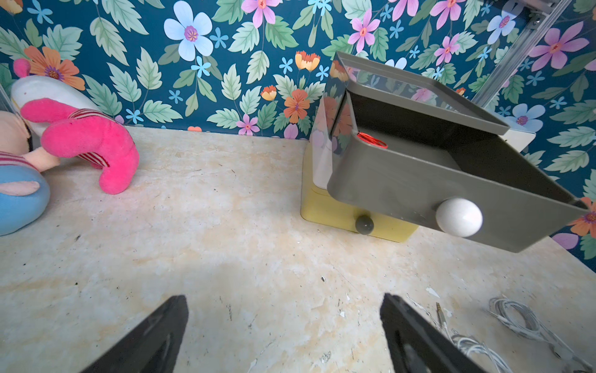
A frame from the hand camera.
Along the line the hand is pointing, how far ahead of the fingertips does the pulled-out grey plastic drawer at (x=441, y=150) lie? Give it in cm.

24.3 cm

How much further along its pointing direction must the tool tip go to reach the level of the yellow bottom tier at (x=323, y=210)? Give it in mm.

230 mm

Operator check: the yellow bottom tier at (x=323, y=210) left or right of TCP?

right

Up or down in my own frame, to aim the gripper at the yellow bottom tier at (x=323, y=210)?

down

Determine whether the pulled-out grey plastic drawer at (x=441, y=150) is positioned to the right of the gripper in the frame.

yes

